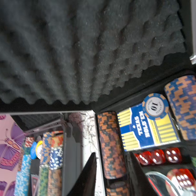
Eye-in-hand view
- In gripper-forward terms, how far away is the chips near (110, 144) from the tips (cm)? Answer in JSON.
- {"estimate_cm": 8.0}
